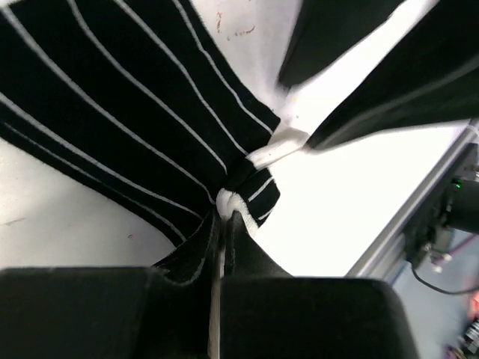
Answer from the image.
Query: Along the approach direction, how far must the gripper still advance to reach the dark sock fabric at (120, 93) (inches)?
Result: about 0.7 inches
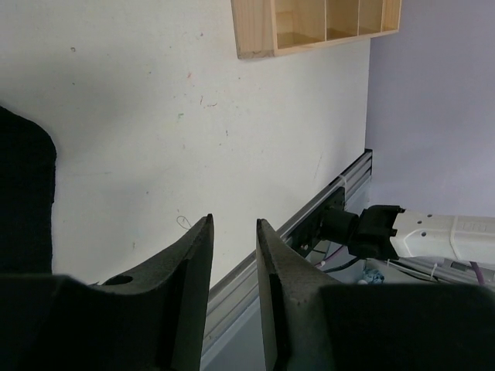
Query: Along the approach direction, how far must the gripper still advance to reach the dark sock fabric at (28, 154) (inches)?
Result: about 2.1 inches
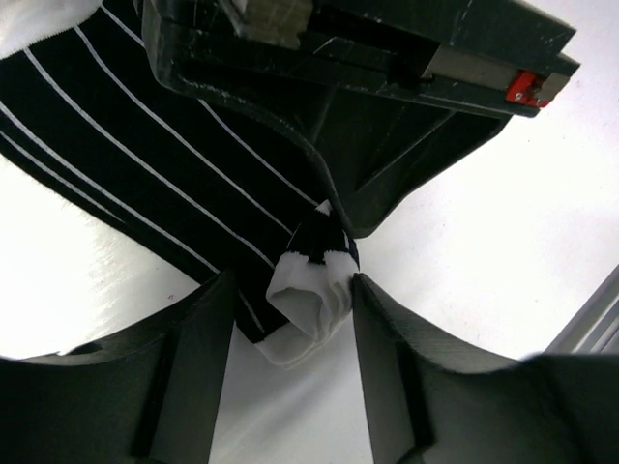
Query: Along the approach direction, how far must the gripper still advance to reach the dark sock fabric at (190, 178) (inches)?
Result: about 1.2 inches
